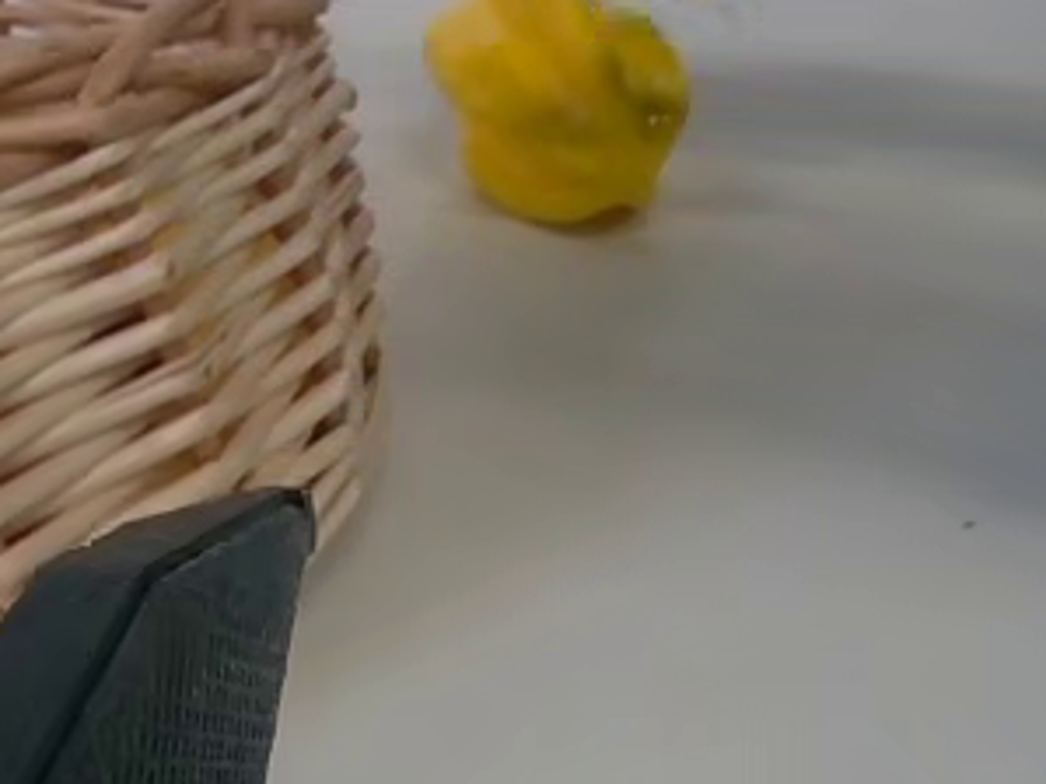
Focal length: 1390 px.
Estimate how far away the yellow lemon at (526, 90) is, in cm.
39.2
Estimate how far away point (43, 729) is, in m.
0.066
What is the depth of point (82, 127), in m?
0.183
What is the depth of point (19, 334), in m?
0.185
